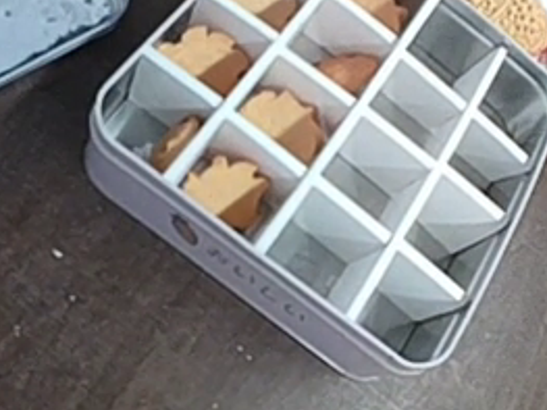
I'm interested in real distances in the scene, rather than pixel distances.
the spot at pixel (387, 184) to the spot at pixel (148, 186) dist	12.2 cm.
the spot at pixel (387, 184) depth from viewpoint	34.1 cm.
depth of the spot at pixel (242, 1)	33.8 cm.
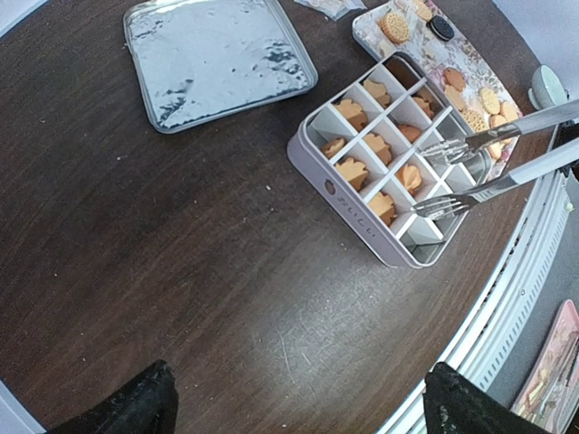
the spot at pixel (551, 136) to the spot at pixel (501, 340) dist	43.6 cm.
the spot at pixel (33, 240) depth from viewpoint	22.4 cm.
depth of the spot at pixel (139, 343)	24.5 cm.
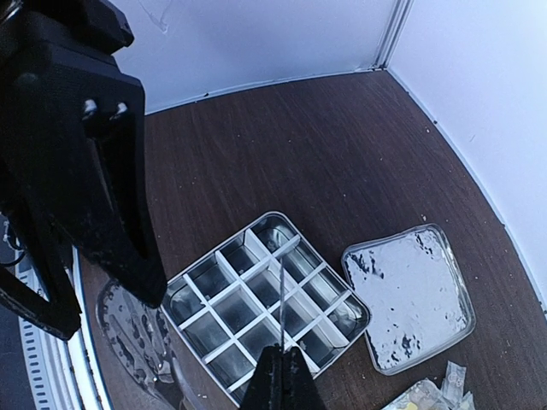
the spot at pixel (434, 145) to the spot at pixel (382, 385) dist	44.7 cm.
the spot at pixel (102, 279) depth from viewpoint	34.0 cm.
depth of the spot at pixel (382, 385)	30.7 cm.
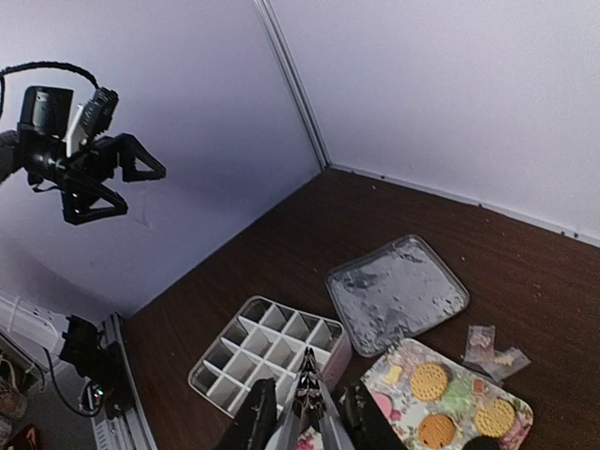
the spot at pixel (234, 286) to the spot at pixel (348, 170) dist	44.3 cm.
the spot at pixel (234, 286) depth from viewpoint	62.9 cm.
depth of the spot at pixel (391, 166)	74.5 cm.
